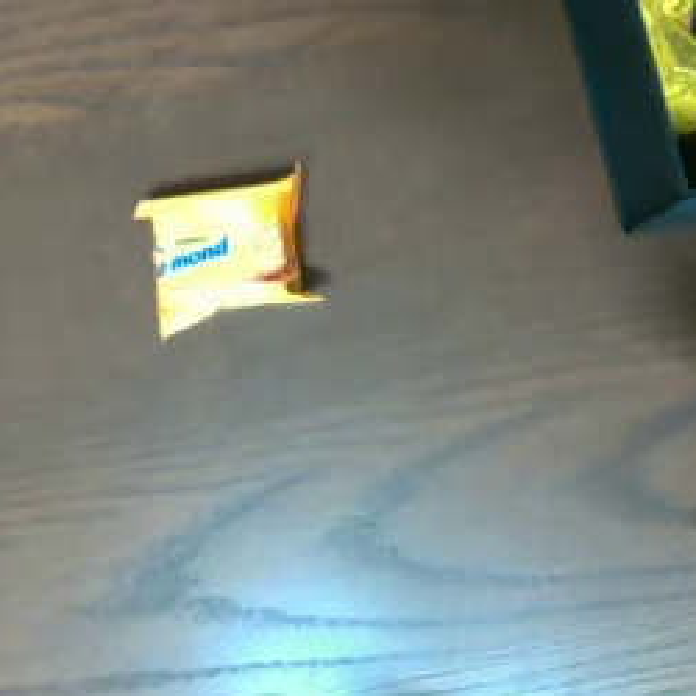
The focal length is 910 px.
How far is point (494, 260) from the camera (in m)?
0.398
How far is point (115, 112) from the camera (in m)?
0.415
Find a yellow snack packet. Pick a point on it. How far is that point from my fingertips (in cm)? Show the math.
Where the fingertips would meet: pixel (351, 621), depth ≈ 9.5 cm
Yellow snack packet: pixel (226, 229), depth ≈ 38.2 cm
Forward = object depth − fingertip depth = 38.2 − 9.5 = 28.7 cm
Right of the fingertips ≈ -5.5 cm
Down from the fingertips ≈ -6.4 cm
Distance = √(forward² + right² + down²) = √(28.7² + (-5.5)² + (-6.4)²) = 29.9 cm
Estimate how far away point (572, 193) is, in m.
0.398
